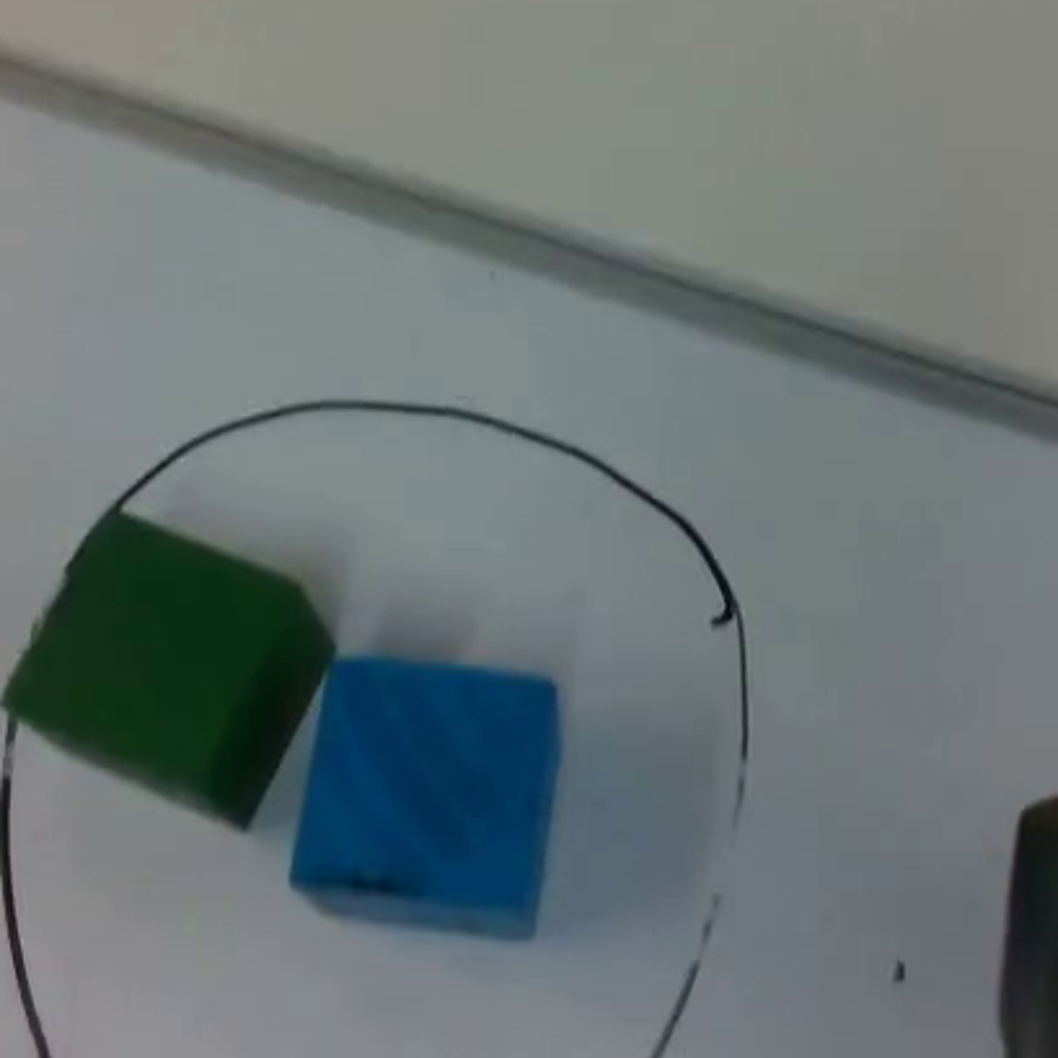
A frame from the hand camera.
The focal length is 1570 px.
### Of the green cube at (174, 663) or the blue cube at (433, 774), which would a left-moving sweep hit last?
The green cube.

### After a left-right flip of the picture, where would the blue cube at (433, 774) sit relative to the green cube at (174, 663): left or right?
Left.

